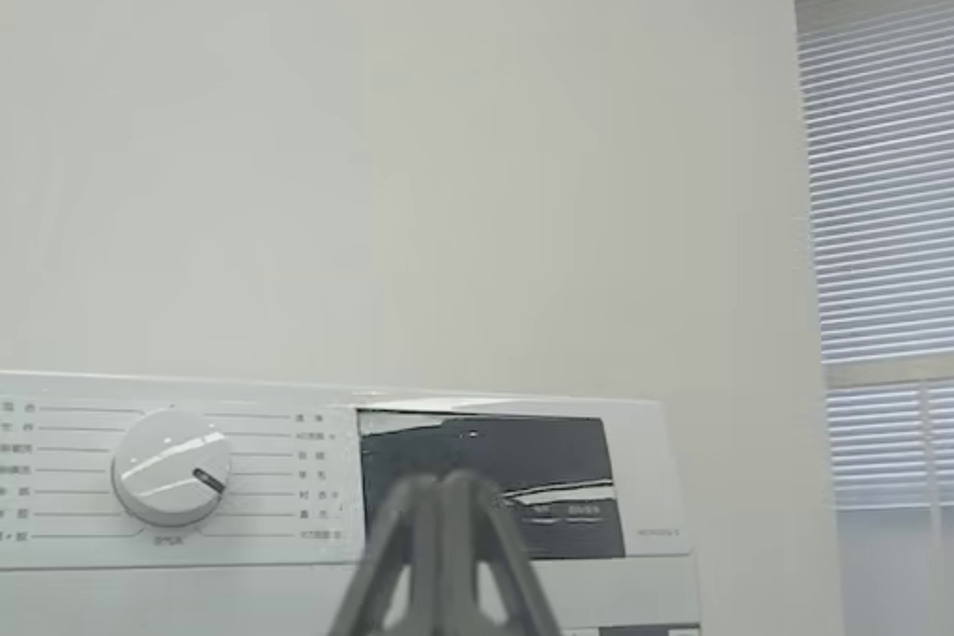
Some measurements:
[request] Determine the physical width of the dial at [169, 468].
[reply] about 0.056 metres
